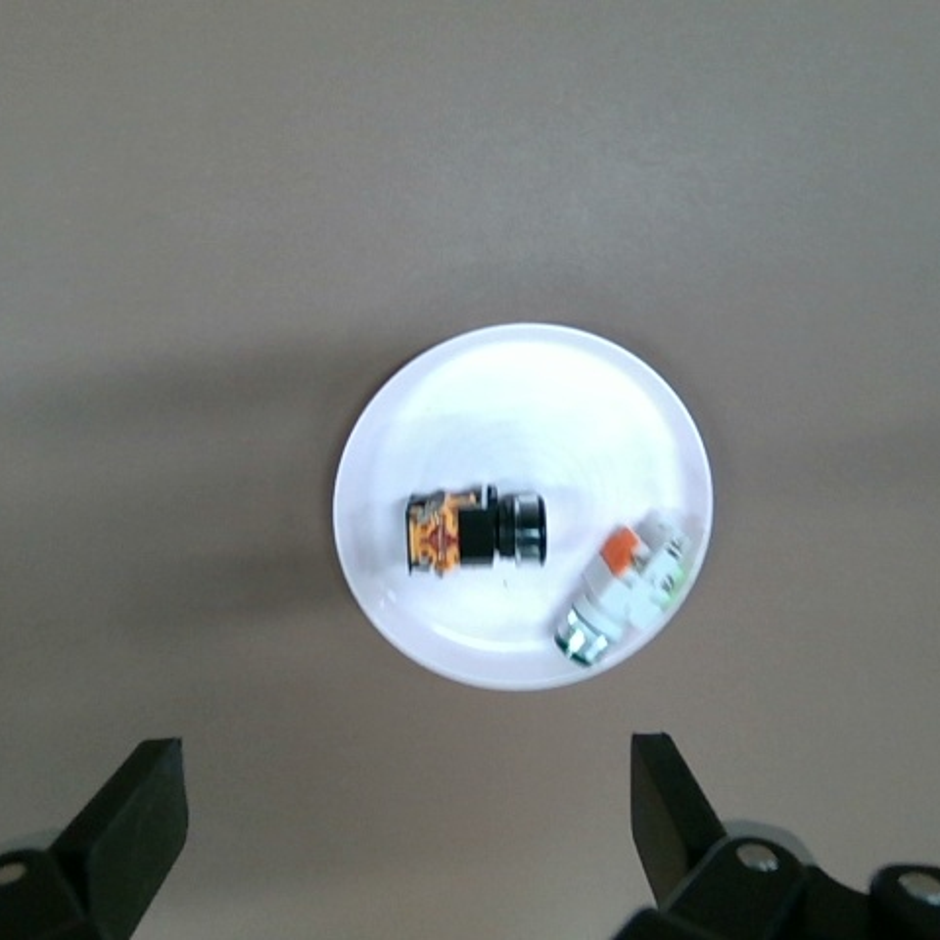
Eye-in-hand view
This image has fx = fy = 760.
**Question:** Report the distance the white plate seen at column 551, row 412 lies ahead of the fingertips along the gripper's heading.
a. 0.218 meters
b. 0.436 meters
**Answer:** a

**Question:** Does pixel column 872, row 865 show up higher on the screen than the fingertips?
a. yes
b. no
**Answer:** b

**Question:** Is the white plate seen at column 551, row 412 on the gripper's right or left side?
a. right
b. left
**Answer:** a

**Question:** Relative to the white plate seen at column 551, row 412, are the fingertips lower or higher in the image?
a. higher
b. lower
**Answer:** b

